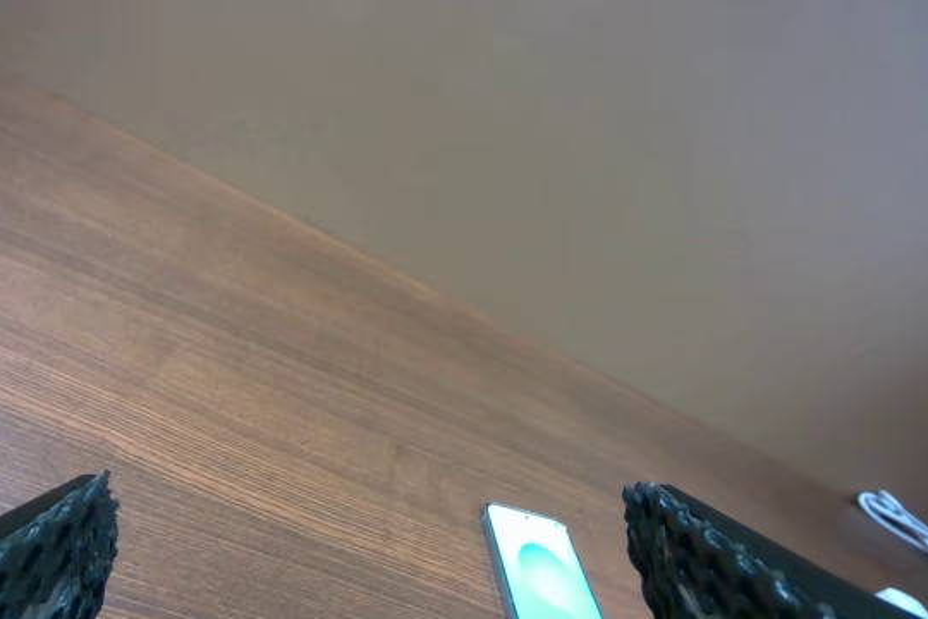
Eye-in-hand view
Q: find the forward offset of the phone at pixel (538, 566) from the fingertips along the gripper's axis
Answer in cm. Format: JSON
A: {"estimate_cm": 17.5}
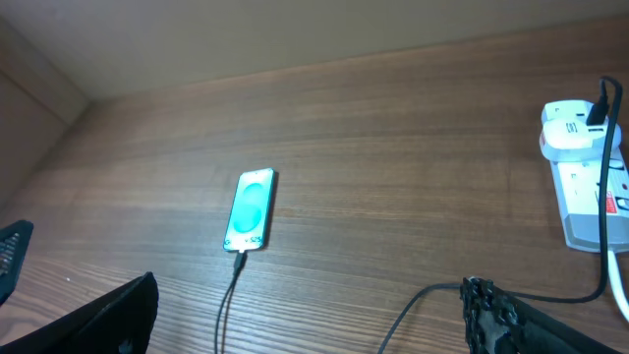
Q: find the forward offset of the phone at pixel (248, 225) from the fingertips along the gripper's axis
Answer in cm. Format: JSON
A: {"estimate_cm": 34.6}
